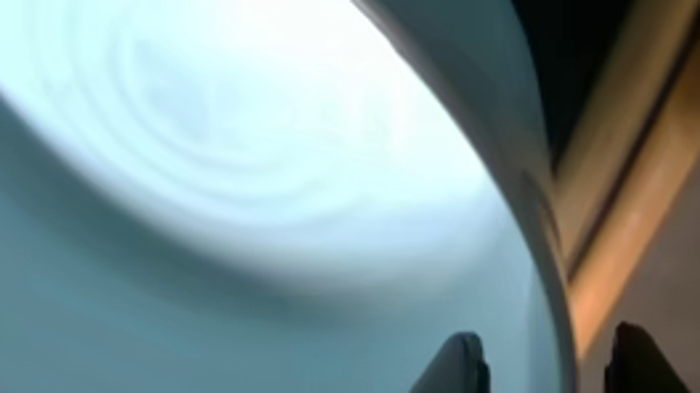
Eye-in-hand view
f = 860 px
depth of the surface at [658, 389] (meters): 0.077
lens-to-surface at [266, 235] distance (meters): 0.148
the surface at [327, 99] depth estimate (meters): 0.125
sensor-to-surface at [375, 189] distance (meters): 0.133
